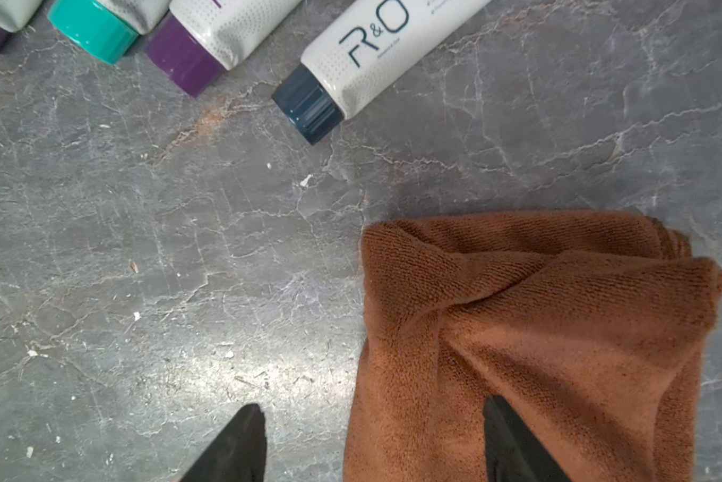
(1) Sideways adjustment for the brown cloth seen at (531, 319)?
Solution: 6.6cm to the right.
(2) With a tolerance of 5cm, is the gripper pointed at the dark-capped tube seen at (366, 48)?
Solution: No.
(3) How far is the brown cloth beyond where the jaws currently end, along the gripper axis?
Solution: 5.7cm.
(4) how far ahead of the gripper tips is the dark-capped tube along its axis
Solution: 9.5cm.
